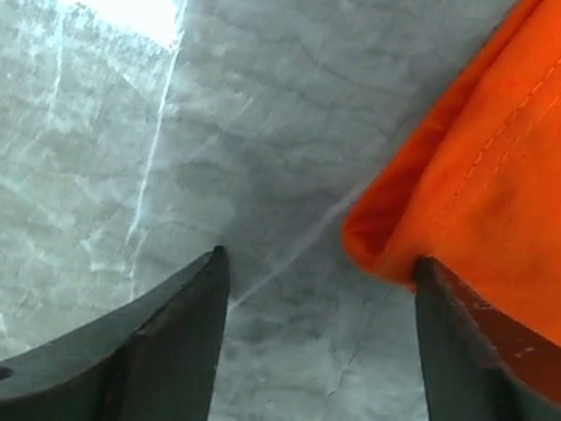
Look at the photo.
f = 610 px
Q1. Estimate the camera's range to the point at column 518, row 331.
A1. Estimated at 93 mm.

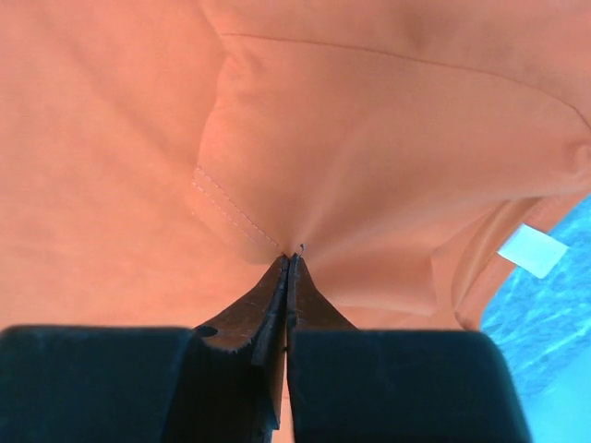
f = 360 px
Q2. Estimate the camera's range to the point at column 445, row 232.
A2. Estimated at 215 mm.

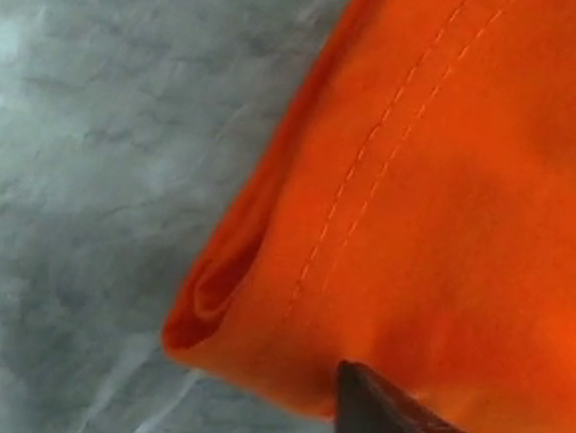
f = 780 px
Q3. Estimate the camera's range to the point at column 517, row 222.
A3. Estimated at 155 mm.

